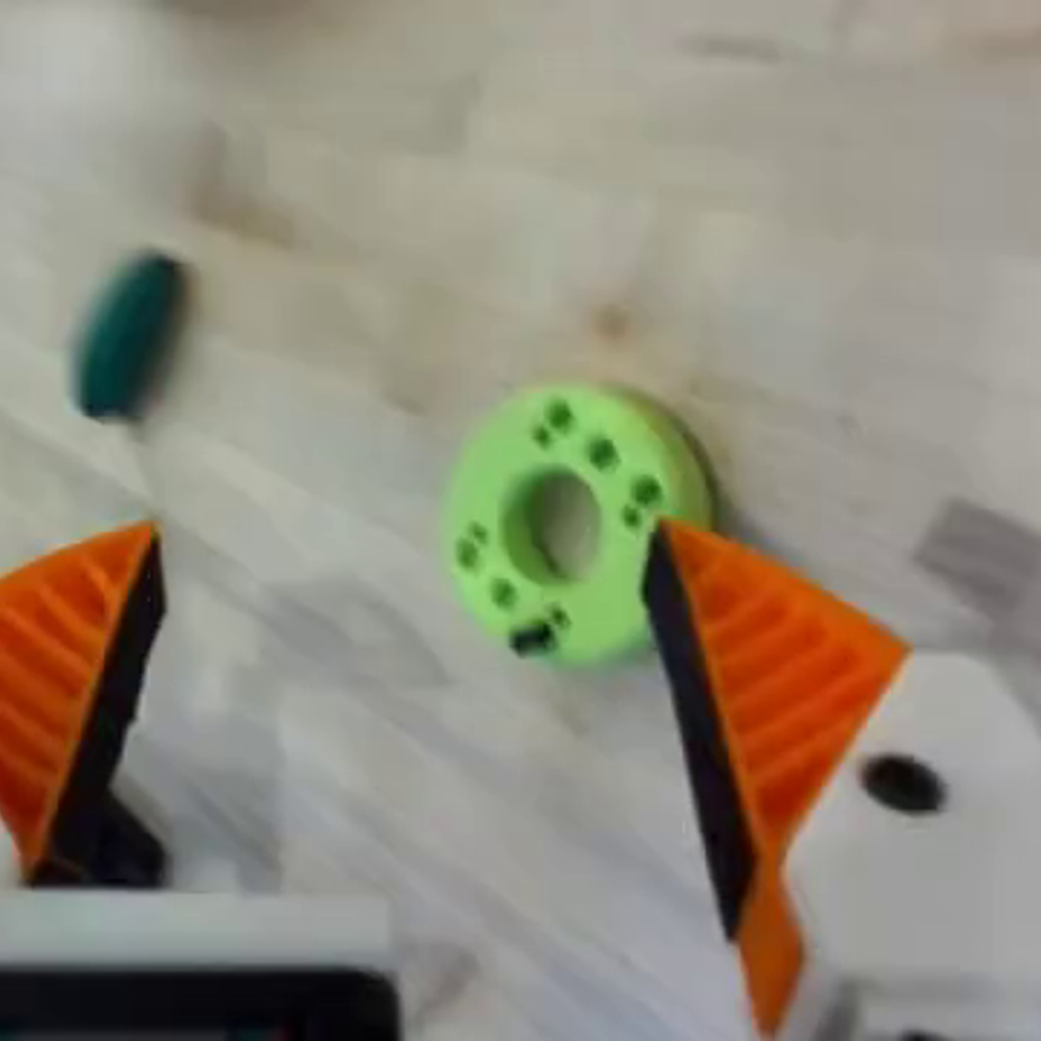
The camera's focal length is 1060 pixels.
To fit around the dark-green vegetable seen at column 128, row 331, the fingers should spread 1.6 in.
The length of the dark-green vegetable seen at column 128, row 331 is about 3.3 in.
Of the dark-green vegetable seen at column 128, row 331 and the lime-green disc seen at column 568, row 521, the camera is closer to the lime-green disc.
